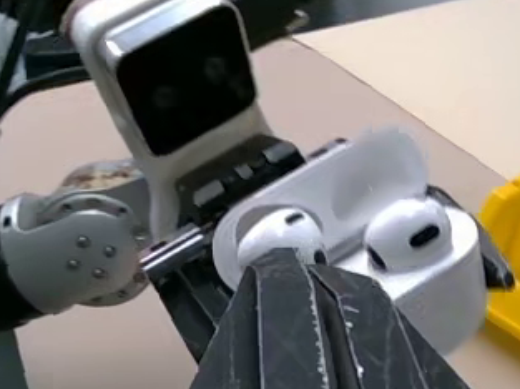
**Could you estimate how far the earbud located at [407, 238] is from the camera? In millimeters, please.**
135

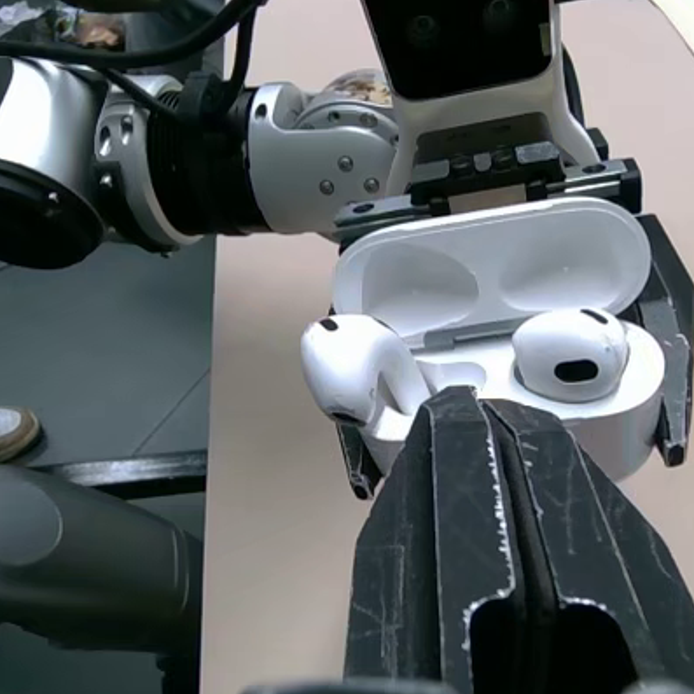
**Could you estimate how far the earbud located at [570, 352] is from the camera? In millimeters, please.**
115

